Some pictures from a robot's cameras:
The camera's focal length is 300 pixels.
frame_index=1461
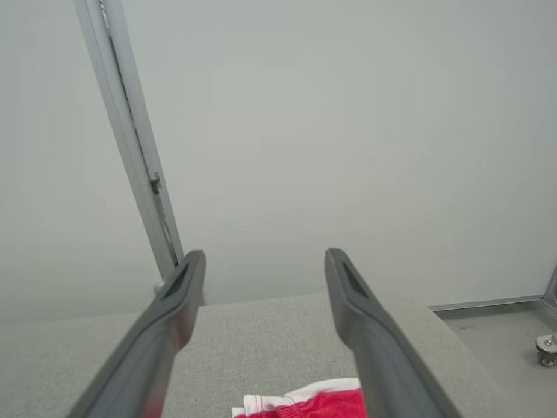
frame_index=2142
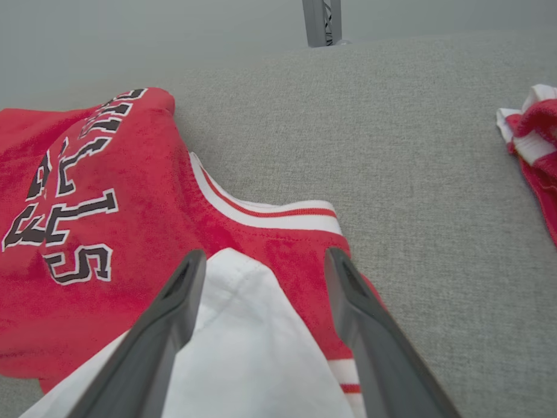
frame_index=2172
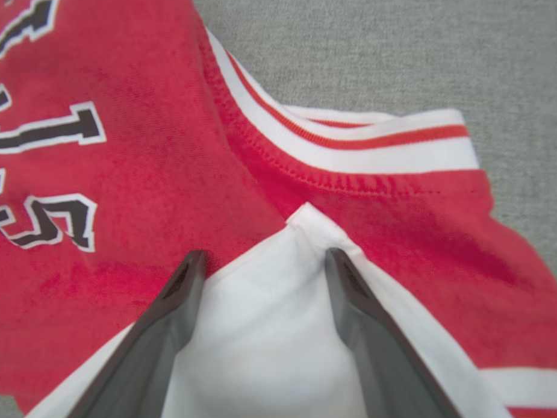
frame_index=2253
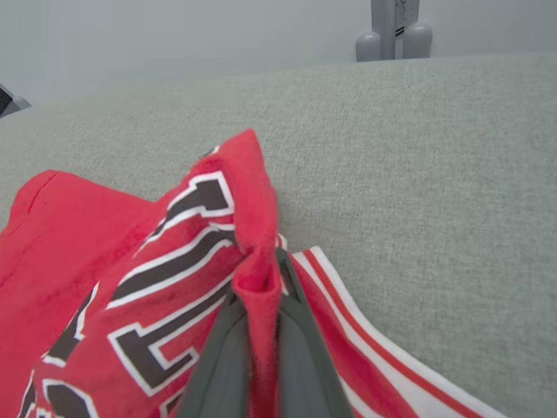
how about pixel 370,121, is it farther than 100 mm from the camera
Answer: Yes.
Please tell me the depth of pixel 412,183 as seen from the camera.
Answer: From the lens, pixel 412,183 is about 166 mm away.
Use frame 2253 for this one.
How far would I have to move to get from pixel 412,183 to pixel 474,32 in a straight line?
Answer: In the real scene, pixel 412,183 and pixel 474,32 are separated by 408 mm, point to point.
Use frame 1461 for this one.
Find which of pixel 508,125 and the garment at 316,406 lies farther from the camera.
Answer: Between pixel 508,125 and the garment at 316,406, the object deeper in the scene is pixel 508,125.
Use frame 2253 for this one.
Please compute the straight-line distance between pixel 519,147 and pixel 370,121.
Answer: Pixel 370,121 lies at a distance from pixel 519,147 of about 82 mm.
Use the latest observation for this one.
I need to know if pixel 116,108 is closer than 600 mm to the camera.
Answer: Yes.
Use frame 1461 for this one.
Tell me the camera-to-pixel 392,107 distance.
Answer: The distance from the camera to pixel 392,107 is 564 mm.
